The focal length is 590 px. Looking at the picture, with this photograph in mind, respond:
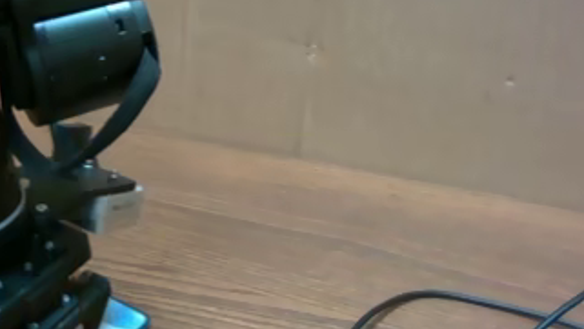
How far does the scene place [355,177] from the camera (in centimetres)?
62.7

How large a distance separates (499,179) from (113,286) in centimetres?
39.7

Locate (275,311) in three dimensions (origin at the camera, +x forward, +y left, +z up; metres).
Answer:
(0.412, 0.012, -0.102)

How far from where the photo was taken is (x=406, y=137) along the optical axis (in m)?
0.628

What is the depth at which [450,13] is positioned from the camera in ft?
1.895

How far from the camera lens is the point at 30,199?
0.263m

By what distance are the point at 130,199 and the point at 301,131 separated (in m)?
0.345

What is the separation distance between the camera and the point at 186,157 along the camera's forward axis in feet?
2.100

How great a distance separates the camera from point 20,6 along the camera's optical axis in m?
0.220

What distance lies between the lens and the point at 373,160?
2.121 ft

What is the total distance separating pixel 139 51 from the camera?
0.825ft

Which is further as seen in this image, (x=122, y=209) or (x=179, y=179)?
(x=179, y=179)

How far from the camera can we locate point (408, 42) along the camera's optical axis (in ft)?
1.956

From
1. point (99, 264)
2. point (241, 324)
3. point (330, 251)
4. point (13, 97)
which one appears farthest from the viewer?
point (330, 251)

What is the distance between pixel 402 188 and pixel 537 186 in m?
0.129

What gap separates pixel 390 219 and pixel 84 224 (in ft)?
1.033

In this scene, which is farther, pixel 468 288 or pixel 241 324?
pixel 468 288

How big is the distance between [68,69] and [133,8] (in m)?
0.041

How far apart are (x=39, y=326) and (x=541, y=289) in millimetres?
370

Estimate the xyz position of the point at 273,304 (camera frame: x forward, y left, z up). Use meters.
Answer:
(0.418, 0.014, -0.099)

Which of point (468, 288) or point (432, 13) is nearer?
point (468, 288)

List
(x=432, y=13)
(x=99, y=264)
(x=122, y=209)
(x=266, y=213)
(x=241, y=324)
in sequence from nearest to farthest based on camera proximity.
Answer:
1. (x=122, y=209)
2. (x=241, y=324)
3. (x=99, y=264)
4. (x=266, y=213)
5. (x=432, y=13)

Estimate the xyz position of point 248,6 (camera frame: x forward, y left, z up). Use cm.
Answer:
(62.7, 4.8, 16.8)
